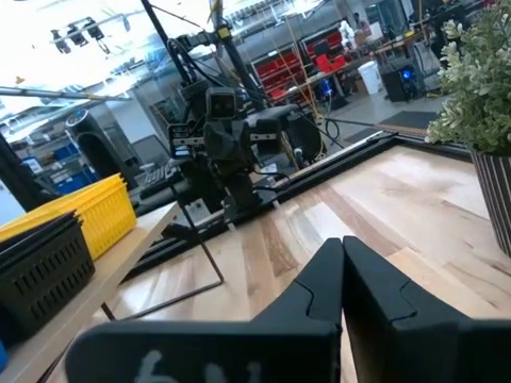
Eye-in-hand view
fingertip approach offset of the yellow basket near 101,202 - 11.2 inches
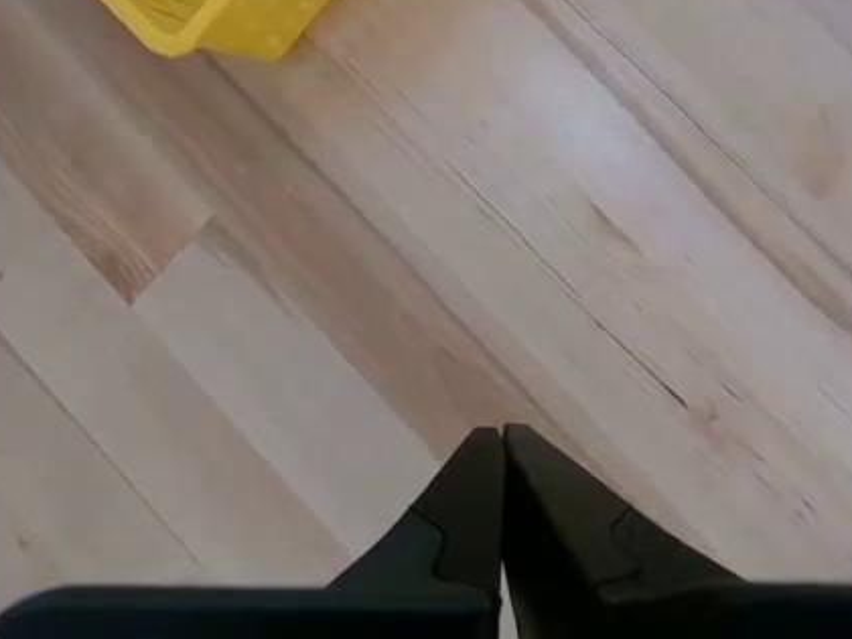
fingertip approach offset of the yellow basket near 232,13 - 3.0 inches
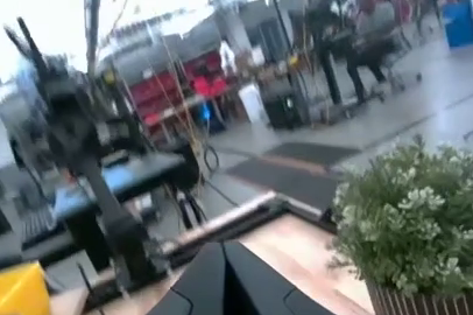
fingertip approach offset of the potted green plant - 8.0 inches
